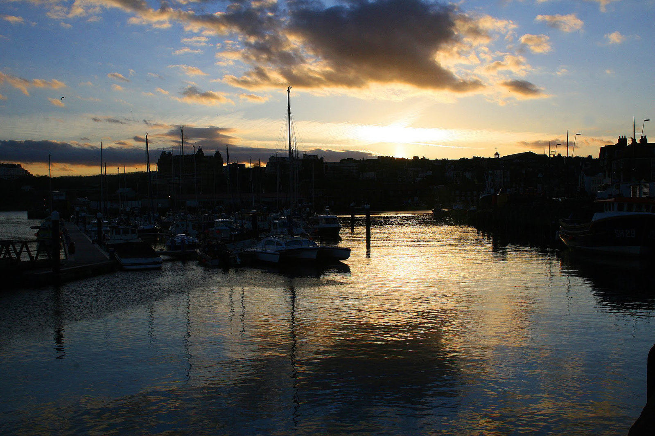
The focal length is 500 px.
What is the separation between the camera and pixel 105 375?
15.1 metres

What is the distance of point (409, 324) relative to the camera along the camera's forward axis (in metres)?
20.8

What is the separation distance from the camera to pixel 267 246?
43.0 m

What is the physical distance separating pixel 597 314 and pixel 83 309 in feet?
79.6

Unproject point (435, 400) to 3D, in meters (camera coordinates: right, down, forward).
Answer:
(2.76, 4.67, 12.87)

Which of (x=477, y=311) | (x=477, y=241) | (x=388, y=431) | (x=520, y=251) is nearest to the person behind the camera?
(x=388, y=431)

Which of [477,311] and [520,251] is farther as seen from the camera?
[520,251]

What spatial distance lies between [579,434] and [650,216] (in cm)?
3648

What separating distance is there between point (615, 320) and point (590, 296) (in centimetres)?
587

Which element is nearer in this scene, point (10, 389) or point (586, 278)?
point (10, 389)

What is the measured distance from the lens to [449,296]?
88.8 ft

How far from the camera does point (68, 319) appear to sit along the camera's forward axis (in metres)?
22.8

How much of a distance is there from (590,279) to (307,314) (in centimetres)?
2041

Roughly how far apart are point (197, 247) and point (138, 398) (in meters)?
40.9

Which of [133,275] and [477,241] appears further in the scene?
[477,241]

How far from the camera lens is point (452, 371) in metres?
15.0

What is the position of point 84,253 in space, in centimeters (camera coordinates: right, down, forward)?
(-2246, 327, 4659)

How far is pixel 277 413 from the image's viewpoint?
1223cm

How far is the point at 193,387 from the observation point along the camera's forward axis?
13906 millimetres

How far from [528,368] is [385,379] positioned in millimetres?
4462

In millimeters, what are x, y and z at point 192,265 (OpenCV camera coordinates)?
(-11665, 4124, 43594)

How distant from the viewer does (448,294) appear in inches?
1096

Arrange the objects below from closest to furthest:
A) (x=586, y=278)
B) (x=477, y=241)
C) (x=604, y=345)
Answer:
(x=604, y=345)
(x=586, y=278)
(x=477, y=241)
